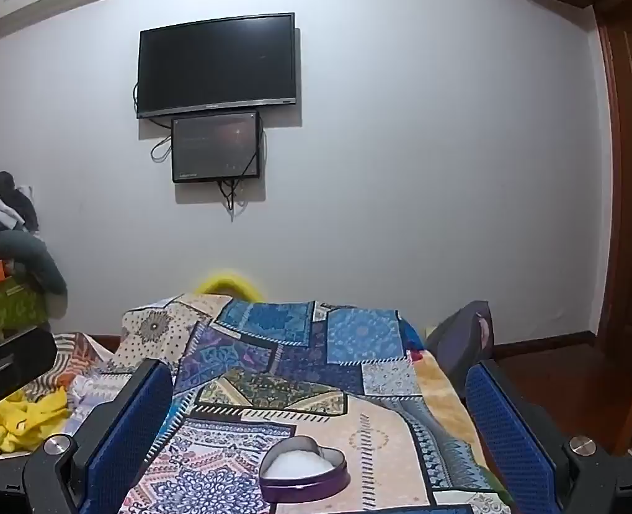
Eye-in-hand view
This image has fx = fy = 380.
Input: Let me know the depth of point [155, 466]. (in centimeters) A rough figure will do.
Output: About 39 centimeters from the camera.
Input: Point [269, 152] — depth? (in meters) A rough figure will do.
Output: Depth: 1.62 meters.
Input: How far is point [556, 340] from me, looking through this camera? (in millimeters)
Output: 1853 millimeters, roughly.
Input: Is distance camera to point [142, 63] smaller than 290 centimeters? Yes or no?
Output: yes
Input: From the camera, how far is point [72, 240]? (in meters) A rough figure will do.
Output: 1.65 meters from the camera.
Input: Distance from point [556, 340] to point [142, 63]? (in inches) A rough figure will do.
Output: They're about 101 inches apart.
